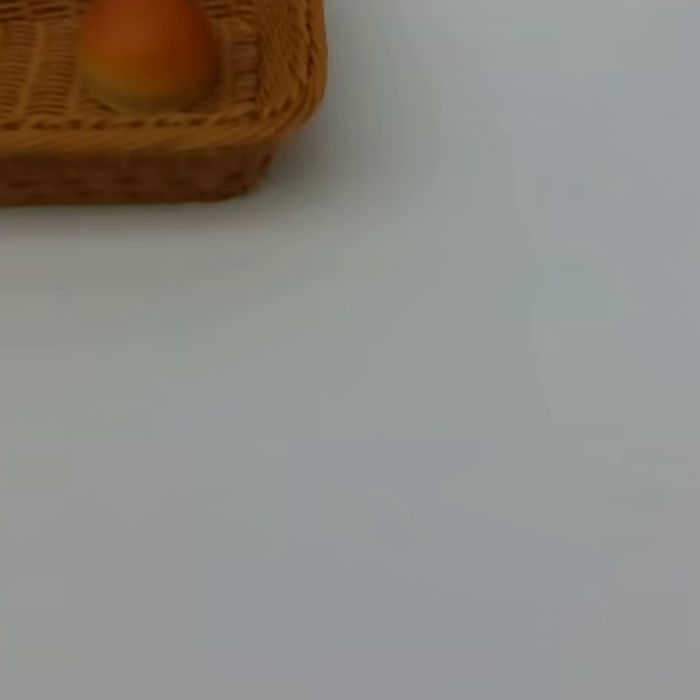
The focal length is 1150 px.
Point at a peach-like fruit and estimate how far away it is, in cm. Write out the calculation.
Pixel: (146, 41)
Edges: (79, 45), (219, 45)
Apparent span = 219 - 79 = 140 px
Real span ~ 6.8 cm
Distance from the camera = focal length * real span / apparent span = 1150 * 6.8 / 140 = 55.9 cm
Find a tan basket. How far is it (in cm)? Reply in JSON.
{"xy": [10, 162], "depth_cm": 50.3}
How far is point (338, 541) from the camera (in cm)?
41.5
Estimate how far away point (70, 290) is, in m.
0.507
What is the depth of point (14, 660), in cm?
38.8
